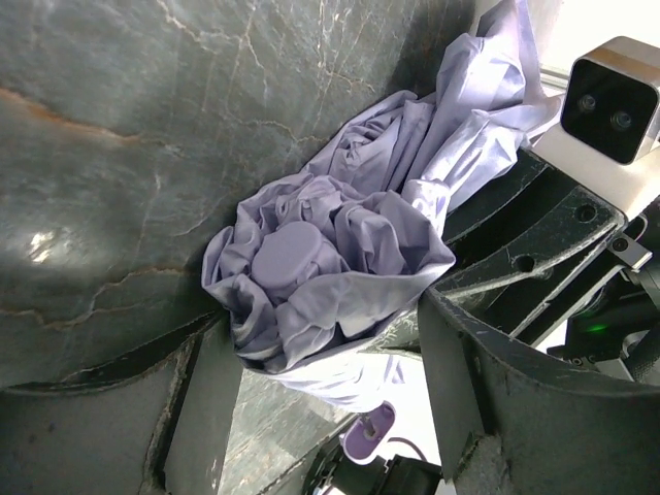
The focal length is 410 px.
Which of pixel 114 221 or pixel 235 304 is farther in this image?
pixel 235 304

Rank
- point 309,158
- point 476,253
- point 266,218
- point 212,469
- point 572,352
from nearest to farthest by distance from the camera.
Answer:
point 212,469
point 266,218
point 309,158
point 476,253
point 572,352

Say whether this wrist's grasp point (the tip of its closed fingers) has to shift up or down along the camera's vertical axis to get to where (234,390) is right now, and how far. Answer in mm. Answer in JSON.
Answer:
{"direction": "down", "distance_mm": 26}

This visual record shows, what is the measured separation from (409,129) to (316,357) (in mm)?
100

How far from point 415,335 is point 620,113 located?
0.130 m

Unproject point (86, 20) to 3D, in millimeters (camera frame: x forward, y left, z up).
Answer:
(66, 41, 38)

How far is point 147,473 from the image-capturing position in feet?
0.235

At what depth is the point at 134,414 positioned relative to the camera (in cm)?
6.6

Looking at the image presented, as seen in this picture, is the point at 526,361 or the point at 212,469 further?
the point at 212,469

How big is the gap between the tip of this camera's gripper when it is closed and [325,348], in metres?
0.024

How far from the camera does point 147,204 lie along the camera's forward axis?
93 millimetres

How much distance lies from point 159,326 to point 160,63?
7.1 centimetres

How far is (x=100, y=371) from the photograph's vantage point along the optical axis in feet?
0.259

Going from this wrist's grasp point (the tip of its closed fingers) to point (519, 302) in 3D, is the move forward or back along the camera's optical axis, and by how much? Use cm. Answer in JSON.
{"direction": "forward", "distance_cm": 3.6}

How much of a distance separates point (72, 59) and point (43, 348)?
0.194 feet

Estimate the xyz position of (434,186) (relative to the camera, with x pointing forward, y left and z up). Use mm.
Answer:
(154, -37, 24)

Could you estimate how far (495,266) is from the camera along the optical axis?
0.168 metres

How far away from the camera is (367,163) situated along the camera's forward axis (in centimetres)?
15.6

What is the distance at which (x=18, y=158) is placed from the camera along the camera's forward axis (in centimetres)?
6.6

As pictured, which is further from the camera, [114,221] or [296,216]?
[296,216]

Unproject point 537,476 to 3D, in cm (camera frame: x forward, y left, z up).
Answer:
(6.6, -3.3, -3.7)

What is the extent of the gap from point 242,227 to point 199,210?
0.053 feet

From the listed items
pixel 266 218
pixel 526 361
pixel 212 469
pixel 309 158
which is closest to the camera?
pixel 526 361

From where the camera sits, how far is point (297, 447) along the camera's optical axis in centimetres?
34.5

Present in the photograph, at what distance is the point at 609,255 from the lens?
17.9 cm

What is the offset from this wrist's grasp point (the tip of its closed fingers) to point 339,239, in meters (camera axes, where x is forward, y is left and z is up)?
(-0.024, -0.003, 0.022)

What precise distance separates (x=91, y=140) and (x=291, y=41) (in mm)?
62
